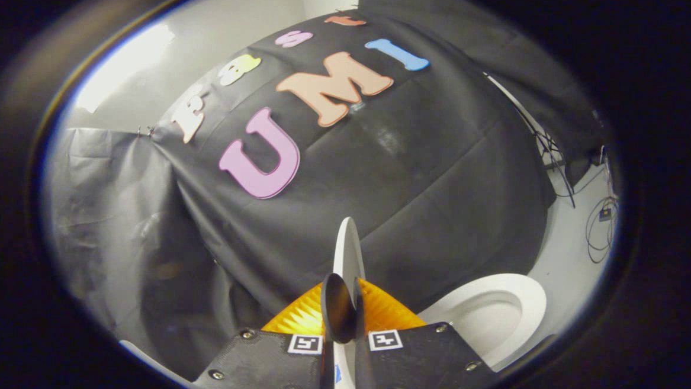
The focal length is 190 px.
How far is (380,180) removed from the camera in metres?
0.645

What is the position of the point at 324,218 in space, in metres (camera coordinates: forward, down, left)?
(0.647, 0.093, 0.072)

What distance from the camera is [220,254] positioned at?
0.564m

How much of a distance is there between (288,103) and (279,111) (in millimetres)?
50

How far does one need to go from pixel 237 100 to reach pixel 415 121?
76.1cm

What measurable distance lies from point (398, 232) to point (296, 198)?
374mm

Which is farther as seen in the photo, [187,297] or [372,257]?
[372,257]

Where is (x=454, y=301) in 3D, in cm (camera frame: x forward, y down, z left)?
(36.2, 30.3, -28.2)

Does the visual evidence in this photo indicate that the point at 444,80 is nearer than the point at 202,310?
No

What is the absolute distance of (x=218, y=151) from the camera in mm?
673

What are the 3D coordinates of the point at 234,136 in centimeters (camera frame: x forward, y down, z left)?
(67.1, -28.2, 44.7)

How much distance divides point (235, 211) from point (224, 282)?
0.311 metres

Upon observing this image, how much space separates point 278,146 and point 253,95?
0.338m

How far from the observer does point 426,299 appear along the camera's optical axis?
2.003 ft

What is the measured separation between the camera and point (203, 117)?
0.683 metres

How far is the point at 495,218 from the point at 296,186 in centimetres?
79.4

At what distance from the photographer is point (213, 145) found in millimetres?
675

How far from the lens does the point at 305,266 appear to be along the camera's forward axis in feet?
2.102

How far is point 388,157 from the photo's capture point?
64.7cm

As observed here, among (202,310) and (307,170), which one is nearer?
(202,310)

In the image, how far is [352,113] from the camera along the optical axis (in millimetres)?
656
